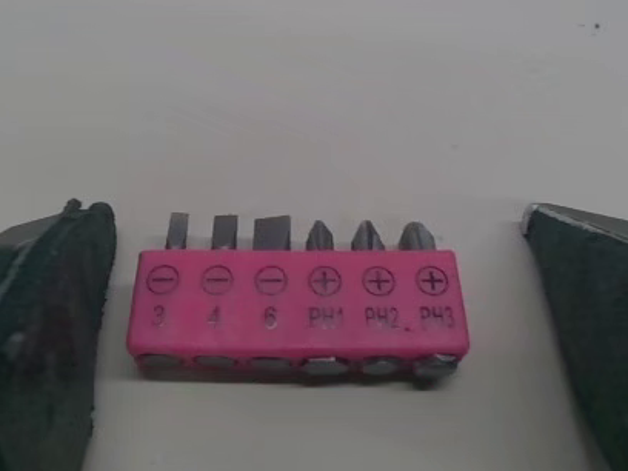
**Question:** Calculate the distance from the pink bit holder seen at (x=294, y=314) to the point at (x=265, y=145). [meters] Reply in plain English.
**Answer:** Taking depth into account, the pink bit holder seen at (x=294, y=314) and the point at (x=265, y=145) are 0.044 m apart.

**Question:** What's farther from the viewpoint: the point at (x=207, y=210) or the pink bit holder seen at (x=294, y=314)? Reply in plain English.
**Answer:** When the point at (x=207, y=210) and the pink bit holder seen at (x=294, y=314) are compared by camera distance, the farther is the point at (x=207, y=210).

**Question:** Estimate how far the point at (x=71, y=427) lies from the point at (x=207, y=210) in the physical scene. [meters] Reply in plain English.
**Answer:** The 3D distance between the point at (x=207, y=210) and the point at (x=71, y=427) comes to 0.046 m.

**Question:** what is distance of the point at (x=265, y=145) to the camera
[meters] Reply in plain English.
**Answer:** From the look of it, the point at (x=265, y=145) is 0.119 m from the camera.

